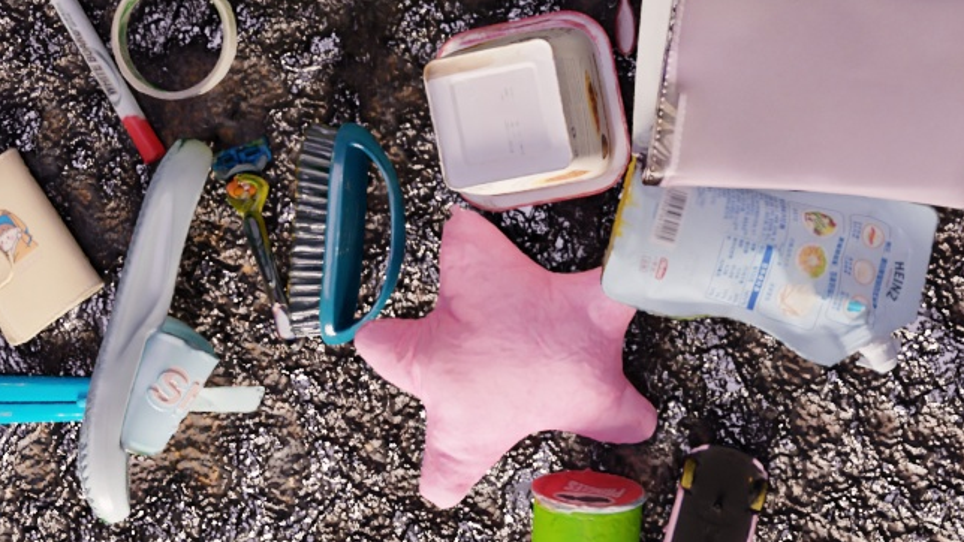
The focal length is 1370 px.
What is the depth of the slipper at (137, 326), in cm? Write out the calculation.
Opposite edges: (183, 139), (93, 514)
Real size across the view ~ 24.9 cm
Apparent size = sqrt((183 - 93)**2 + (514 - 139)**2) = 386 px
Distance = focal length * real size / apparent size = 1370 * 24.9 / 386 = 88.4 cm
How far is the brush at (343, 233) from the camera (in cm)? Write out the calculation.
Opposite edges: (357, 123), (337, 345)
Real size across the view ~ 14.3 cm
Apparent size = sqrt((357 - 337)**2 + (345 - 123)**2) = 223 px
Distance = focal length * real size / apparent size = 1370 * 14.3 / 223 = 87.9 cm
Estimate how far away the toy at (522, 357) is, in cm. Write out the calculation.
Opposite edges: (353, 342), (655, 426)
Real size across the view ~ 19.4 cm
Apparent size = sqrt((655 - 353)**2 + (426 - 342)**2) = 313 px
Distance = focal length * real size / apparent size = 1370 * 19.4 / 313 = 84.9 cm
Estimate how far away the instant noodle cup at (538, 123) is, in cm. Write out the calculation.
Opposite edges: (433, 131), (620, 92)
Real size across the view ~ 11.5 cm
Apparent size = sqrt((620 - 433)**2 + (131 - 92)**2) = 191 px
Distance = focal length * real size / apparent size = 1370 * 11.5 / 191 = 82.5 cm
